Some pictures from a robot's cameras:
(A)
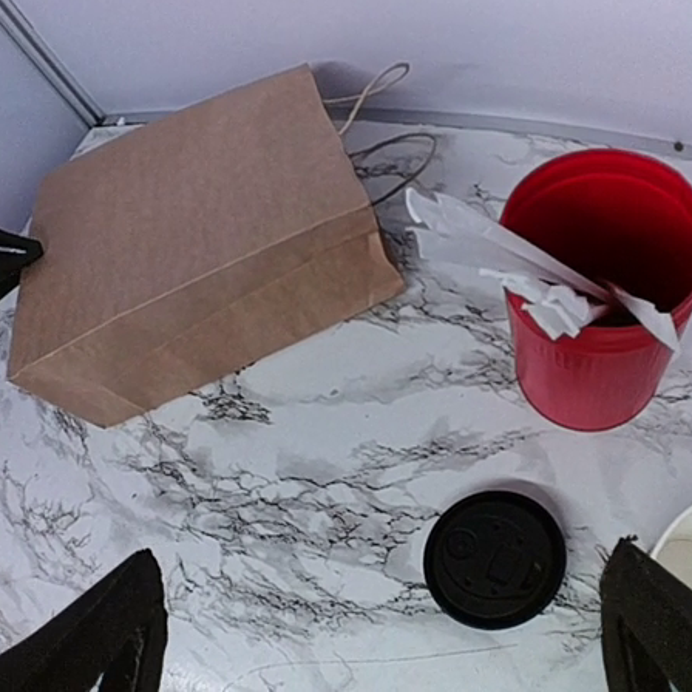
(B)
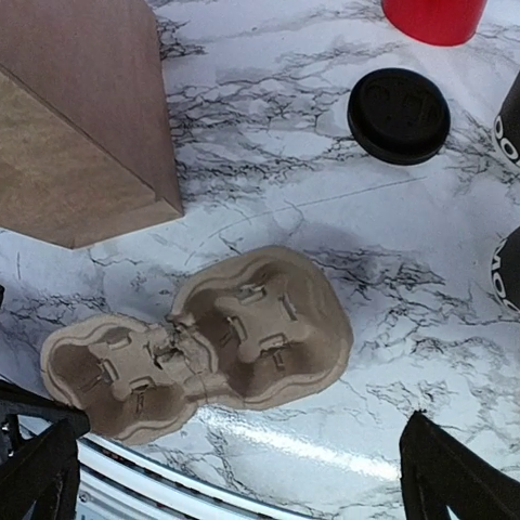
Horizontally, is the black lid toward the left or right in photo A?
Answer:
right
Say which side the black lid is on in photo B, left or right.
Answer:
right
